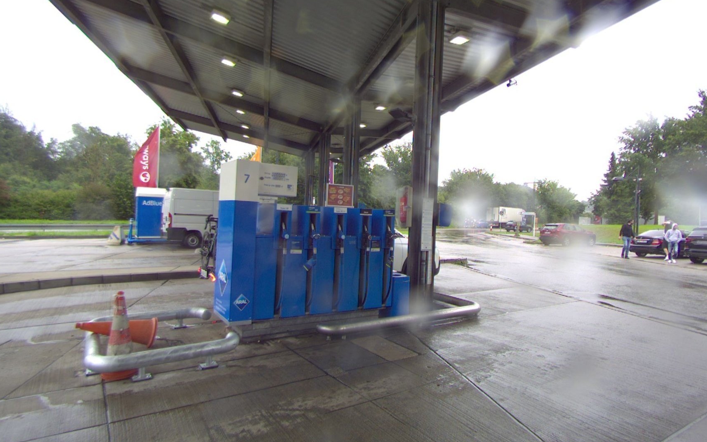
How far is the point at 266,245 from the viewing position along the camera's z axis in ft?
15.8

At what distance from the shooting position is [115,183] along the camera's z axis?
39.7 metres

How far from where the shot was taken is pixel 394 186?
21.2 ft

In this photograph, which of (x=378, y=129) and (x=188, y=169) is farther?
(x=188, y=169)

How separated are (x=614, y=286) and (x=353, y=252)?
23.5 ft

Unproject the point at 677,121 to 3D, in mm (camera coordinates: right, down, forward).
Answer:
(33498, -9845, 42117)

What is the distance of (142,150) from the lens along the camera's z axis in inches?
1011

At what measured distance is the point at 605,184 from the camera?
1835 inches

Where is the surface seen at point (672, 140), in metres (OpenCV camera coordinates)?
(35.96, -8.76, 45.94)

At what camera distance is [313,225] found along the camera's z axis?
16.7ft

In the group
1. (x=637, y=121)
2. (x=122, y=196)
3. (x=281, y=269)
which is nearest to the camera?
(x=281, y=269)

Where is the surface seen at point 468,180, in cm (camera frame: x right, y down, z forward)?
(2126, -712, 7544)

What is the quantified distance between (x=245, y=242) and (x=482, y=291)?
518cm

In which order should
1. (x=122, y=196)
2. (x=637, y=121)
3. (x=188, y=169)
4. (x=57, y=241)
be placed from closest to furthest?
(x=57, y=241)
(x=122, y=196)
(x=188, y=169)
(x=637, y=121)

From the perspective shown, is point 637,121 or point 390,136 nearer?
point 390,136

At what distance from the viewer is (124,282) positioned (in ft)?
26.6

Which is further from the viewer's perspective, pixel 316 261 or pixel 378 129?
pixel 378 129

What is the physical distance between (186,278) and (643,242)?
21119 mm

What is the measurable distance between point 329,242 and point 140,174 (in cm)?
2449

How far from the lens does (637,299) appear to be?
311 inches

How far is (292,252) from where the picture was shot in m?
5.00

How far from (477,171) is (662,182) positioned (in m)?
33.7

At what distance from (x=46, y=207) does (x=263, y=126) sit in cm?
2977
